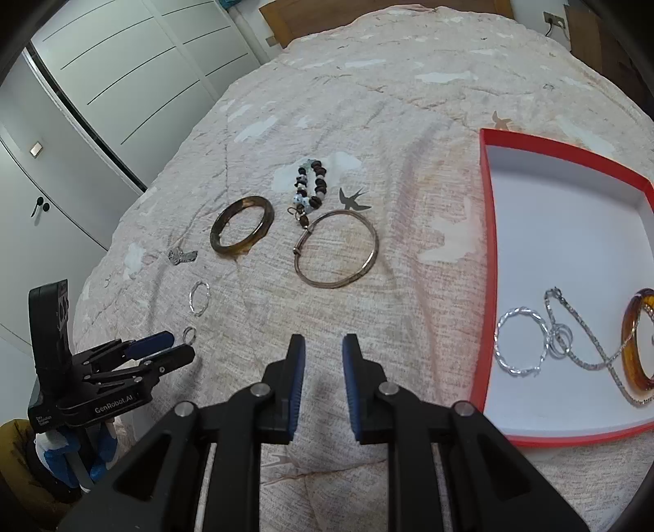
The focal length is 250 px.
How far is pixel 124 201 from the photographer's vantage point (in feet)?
2.912

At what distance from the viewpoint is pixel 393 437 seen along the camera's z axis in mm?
61

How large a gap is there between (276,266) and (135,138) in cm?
117.7

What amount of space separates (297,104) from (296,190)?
0.294 meters

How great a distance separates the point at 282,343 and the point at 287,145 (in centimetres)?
26.9

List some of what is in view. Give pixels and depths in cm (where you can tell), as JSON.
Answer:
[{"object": "amber bangle", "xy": [628, 351]}, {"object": "twisted hoop", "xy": [500, 351]}, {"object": "chain", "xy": [589, 332]}, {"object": "red box", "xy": [492, 244], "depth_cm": 11.4}]

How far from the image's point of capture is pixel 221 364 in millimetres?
192

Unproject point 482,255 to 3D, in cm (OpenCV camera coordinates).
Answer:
(10.4, -1.3, 14.0)

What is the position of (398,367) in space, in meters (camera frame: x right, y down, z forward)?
(0.042, 0.051, 0.131)

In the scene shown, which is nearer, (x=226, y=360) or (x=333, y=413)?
(x=333, y=413)

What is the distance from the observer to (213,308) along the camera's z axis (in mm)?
224

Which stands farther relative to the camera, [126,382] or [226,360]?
[226,360]

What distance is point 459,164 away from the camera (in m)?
0.183

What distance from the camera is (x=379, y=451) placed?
112 millimetres

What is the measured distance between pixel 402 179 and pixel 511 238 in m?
0.101

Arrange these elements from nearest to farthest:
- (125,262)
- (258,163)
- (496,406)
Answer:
(496,406) < (258,163) < (125,262)

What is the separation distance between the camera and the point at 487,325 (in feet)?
0.338

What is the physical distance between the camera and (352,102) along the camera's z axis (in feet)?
1.075
